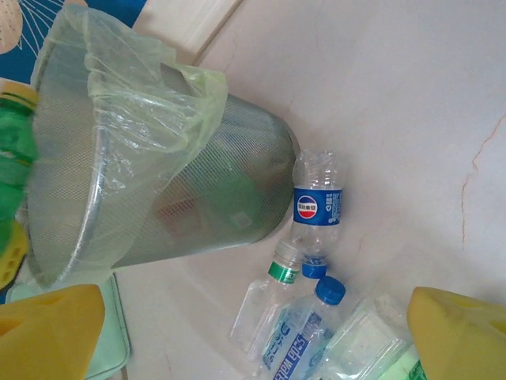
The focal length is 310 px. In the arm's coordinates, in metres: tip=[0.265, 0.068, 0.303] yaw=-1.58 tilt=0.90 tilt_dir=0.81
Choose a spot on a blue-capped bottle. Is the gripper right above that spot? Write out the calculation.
Blue-capped bottle: at (320, 172)
Spot straight below the gripper: (453, 246)
Gap right in the image ≈ -0.118 m
Gap up in the image ≈ 0.081 m
Image right, in the arm's axes = (cos(yaw), sin(yaw)) = (cos(-1.58), sin(-1.58)) = (-0.009, -1.000)
Image up, in the arm's axes = (-sin(yaw), cos(yaw)) = (1.000, -0.009)
Move = gap right × image right + gap up × image up = -0.118 × (-0.009, -1.000) + 0.081 × (1.000, -0.009) = (0.082, 0.117) m
Goal = tip + move = (0.265, 0.068) + (0.082, 0.117) = (0.347, 0.185) m
Length of the move = √(0.082² + 0.117²) = 0.143 m
Lined up (within 0.02 m)? 0.143 ≥ 0.02, so no
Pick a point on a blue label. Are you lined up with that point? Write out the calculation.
Blue label: at (317, 207)
Spot straight below the gripper: (453, 246)
Gap right in the image ≈ -0.122 m
Gap up in the image ≈ 0.040 m
Image right, in the arm's axes = (cos(yaw), sin(yaw)) = (cos(-1.58), sin(-1.58)) = (-0.009, -1.000)
Image up, in the arm's axes = (-sin(yaw), cos(yaw)) = (1.000, -0.009)
Move = gap right × image right + gap up × image up = -0.122 × (-0.009, -1.000) + 0.040 × (1.000, -0.009) = (0.041, 0.122) m
Goal = tip + move = (0.265, 0.068) + (0.041, 0.122) = (0.306, 0.190) m
Length of the move = √(0.041² + 0.122²) = 0.129 m
Lined up (within 0.02 m)? 0.129 ≥ 0.02, so no
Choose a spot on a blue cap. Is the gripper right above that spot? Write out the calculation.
Blue cap: at (330, 290)
Spot straight below the gripper: (453, 246)
Gap right in the image ≈ -0.116 m
Gap up in the image ≈ -0.054 m
Image right, in the arm's axes = (cos(yaw), sin(yaw)) = (cos(-1.58), sin(-1.58)) = (-0.009, -1.000)
Image up, in the arm's axes = (-sin(yaw), cos(yaw)) = (1.000, -0.009)
Move = gap right × image right + gap up × image up = -0.116 × (-0.009, -1.000) + (-0.054) × (1.000, -0.009) = (-0.053, 0.116) m
Goal = tip + move = (0.265, 0.068) + (-0.053, 0.116) = (0.212, 0.184) m
Length of the move = √((-0.053)² + 0.116²) = 0.128 m
Lined up (within 0.02 m)? 0.128 ≥ 0.02, so no
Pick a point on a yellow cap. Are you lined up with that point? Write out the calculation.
Yellow cap: at (14, 91)
Spot straight below the gripper: (453, 246)
Gap right in the image ≈ -0.279 m
Gap up in the image ≈ 0.141 m
Image right, in the arm's axes = (cos(yaw), sin(yaw)) = (cos(-1.58), sin(-1.58)) = (-0.009, -1.000)
Image up, in the arm's axes = (-sin(yaw), cos(yaw)) = (1.000, -0.009)
Move = gap right × image right + gap up × image up = -0.279 × (-0.009, -1.000) + 0.141 × (1.000, -0.009) = (0.144, 0.278) m
Goal = tip + move = (0.265, 0.068) + (0.144, 0.278) = (0.409, 0.346) m
Length of the move = √(0.144² + 0.278²) = 0.313 m
Lined up (within 0.02 m)? 0.313 ≥ 0.02, so no
